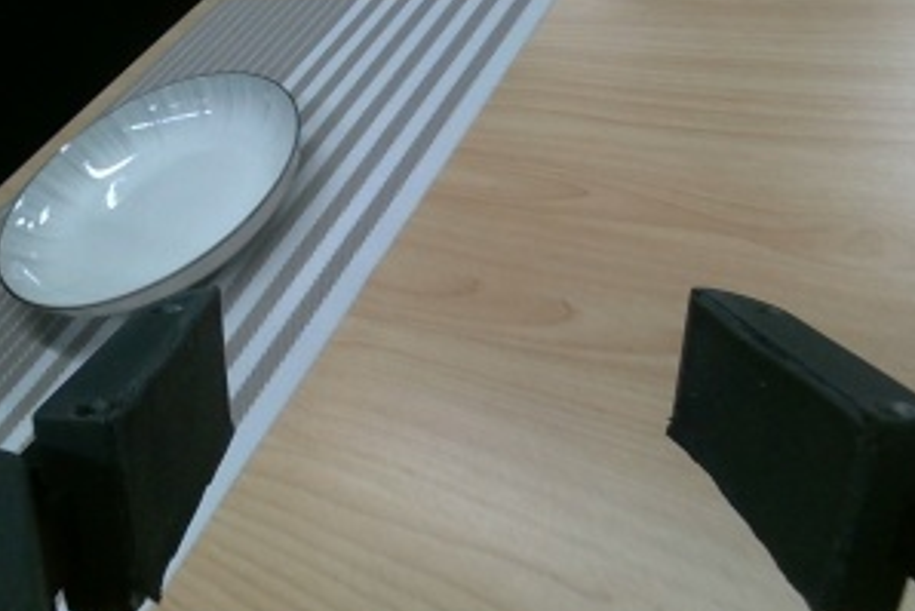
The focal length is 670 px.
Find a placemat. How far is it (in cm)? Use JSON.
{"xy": [388, 62], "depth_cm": 41.6}
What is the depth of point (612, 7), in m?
0.379
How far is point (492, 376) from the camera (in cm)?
25.4
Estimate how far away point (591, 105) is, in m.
0.333
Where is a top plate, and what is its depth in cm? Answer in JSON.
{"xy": [151, 198], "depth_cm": 40.3}
